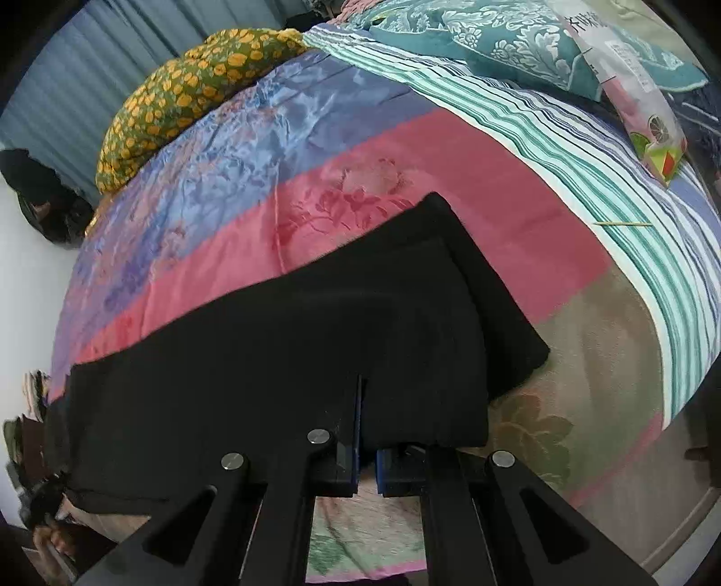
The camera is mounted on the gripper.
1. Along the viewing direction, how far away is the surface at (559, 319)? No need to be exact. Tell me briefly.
128 mm from the camera.
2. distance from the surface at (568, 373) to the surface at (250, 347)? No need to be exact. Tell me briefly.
About 181 mm, straight-line.
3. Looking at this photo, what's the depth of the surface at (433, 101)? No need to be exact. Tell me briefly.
The camera is 253 mm from the surface at (433, 101).
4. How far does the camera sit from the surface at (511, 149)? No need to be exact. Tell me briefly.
189 mm, roughly.
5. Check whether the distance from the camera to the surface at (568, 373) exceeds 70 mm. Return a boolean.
True
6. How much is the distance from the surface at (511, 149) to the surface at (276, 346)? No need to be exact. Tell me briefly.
I'd say 243 mm.
